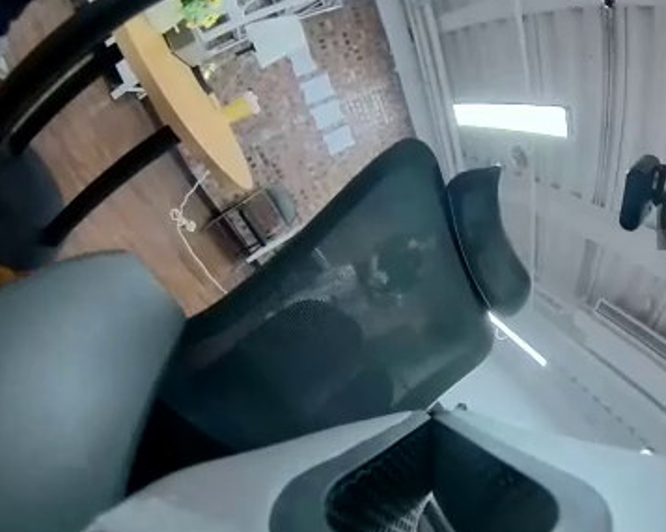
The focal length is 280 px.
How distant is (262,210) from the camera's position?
251.2 centimetres

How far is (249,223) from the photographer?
2516 millimetres

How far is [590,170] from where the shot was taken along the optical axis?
55.01 inches

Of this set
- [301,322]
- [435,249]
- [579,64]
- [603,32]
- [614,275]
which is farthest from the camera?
[614,275]

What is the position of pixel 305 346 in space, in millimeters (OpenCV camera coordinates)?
(-41, 111, 396)

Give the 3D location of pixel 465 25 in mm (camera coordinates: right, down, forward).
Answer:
(909, -1954, 1661)

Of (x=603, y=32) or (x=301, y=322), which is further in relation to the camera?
(x=603, y=32)

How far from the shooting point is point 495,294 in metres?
0.518

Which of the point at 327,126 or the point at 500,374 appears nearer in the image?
the point at 327,126

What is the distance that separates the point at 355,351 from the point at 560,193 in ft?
7.644

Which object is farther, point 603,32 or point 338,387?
point 603,32

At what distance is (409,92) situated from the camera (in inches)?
93.78

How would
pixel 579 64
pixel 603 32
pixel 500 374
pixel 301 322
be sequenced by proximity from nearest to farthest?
pixel 301 322
pixel 603 32
pixel 579 64
pixel 500 374

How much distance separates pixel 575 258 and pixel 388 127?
2.178 m

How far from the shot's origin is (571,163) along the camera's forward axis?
5.031 ft

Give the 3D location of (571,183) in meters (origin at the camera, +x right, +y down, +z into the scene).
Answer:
(1.808, -0.669, 1.619)

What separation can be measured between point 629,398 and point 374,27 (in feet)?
14.153

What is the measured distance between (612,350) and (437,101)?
9.183 ft

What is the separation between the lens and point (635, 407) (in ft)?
4.897

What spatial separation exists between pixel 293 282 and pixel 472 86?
2625mm

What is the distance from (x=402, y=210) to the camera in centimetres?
41.6

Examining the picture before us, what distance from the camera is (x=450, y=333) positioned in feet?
1.705

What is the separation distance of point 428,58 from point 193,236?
2.387m
